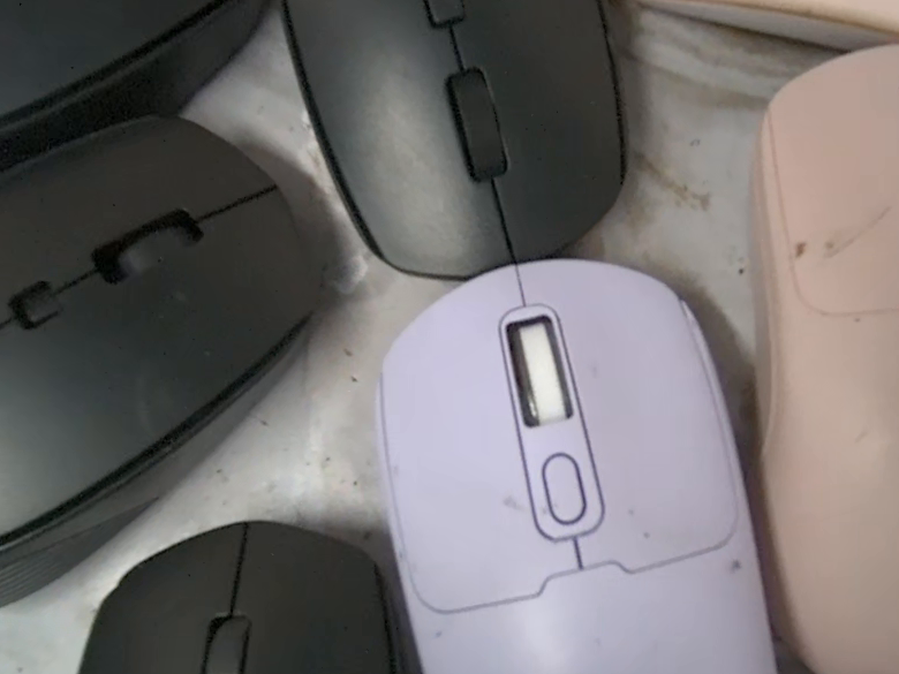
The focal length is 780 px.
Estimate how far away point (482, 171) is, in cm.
13.8
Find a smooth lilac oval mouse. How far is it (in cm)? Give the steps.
Pixel: (568, 508)
Opposite edges: (416, 640), (759, 572)
Apparent size = √((759 − 416)² + (640 − 572)²) = 350 px
Physical size ≈ 5.3 cm
Depth = focal length × physical size ÷ apparent size = 780 × 5.3 ÷ 350 = 11.8 cm
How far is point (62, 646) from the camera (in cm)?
14.8
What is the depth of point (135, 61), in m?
0.143
